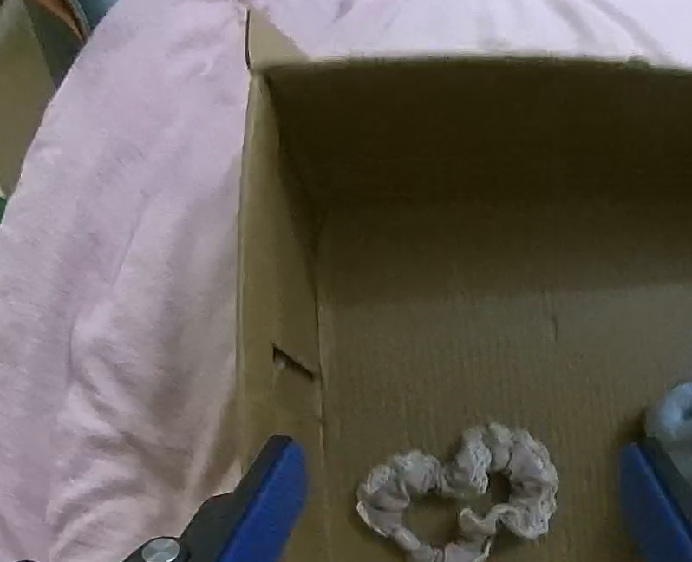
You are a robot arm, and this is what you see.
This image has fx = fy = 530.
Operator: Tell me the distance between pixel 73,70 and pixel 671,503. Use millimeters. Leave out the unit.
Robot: 458
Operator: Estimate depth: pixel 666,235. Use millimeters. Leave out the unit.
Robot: 229
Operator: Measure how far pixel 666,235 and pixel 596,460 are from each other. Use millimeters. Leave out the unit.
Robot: 117
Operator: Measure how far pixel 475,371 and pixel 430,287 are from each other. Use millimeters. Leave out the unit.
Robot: 43
